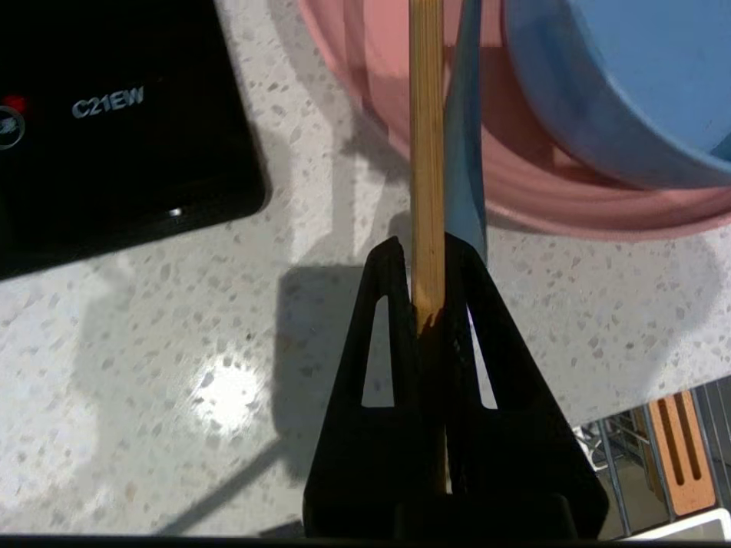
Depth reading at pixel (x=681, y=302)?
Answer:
It's about 17.3 centimetres away.
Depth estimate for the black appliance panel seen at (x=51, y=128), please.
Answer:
15.0 centimetres or so.
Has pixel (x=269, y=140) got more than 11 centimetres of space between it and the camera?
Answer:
yes
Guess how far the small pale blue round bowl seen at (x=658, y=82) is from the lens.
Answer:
About 15.9 centimetres from the camera.
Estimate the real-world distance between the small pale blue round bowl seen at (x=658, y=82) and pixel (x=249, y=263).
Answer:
Just about 14.5 centimetres.
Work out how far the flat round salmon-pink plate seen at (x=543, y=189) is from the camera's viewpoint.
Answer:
15.9 centimetres.
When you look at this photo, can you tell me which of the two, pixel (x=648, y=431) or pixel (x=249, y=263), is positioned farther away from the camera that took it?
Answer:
It's pixel (x=648, y=431).
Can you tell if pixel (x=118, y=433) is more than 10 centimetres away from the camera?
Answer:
yes
